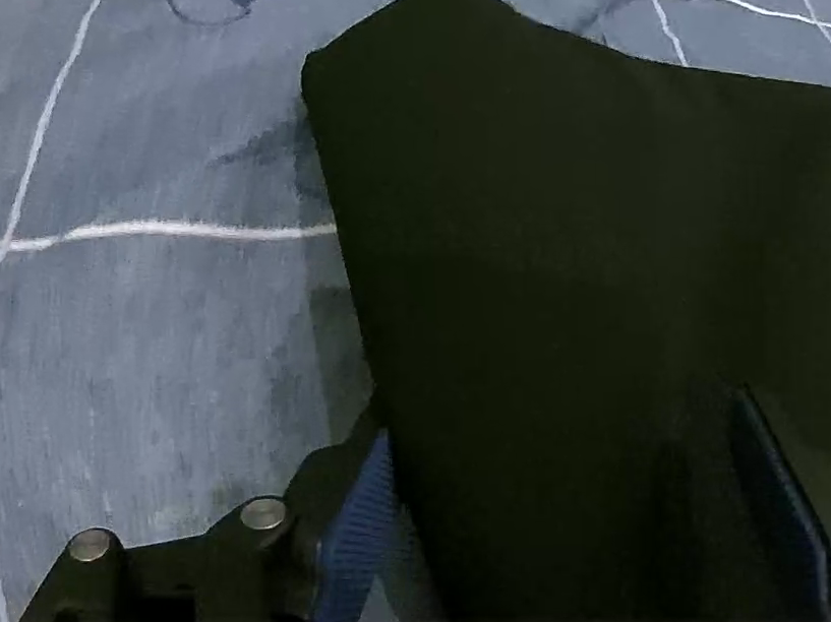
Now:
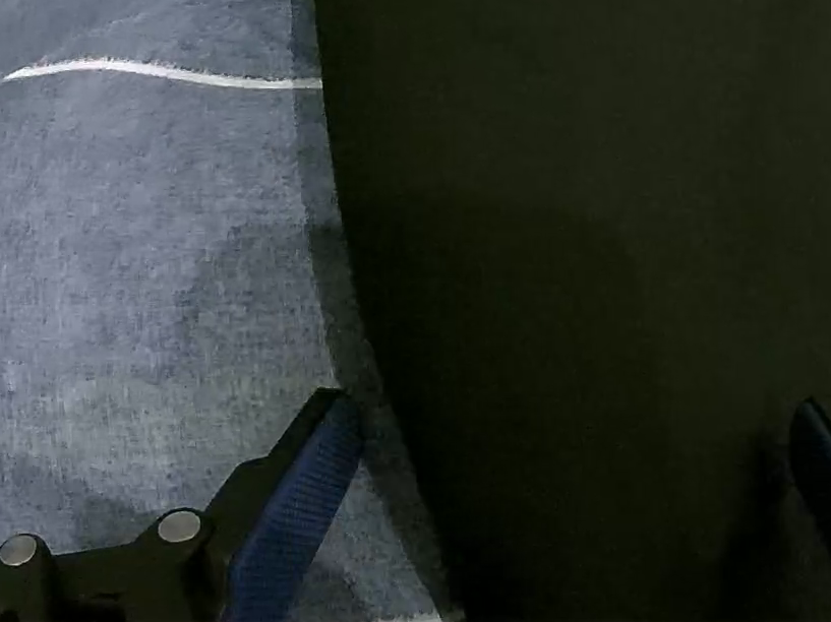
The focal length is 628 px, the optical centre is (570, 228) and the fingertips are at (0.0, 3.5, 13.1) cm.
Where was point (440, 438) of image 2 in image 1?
[463, 547]
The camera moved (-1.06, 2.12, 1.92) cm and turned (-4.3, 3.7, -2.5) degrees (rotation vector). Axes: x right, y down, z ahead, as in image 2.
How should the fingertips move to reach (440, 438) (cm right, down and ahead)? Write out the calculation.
Match in image 1: (463, 547)
Lens distortion: too large to triangulate
Depth ≈ 11.2 cm
Right of the camera ≈ -2.5 cm
Down from the camera ≈ 4.0 cm
Offset = (right, down, depth) − fingertips = (-2.5, 4.0, 11.2) − (0.0, 3.5, 13.1) = (-2.5, 0.5, -1.9) cm
Would closing now pinch that exact spot? maybe
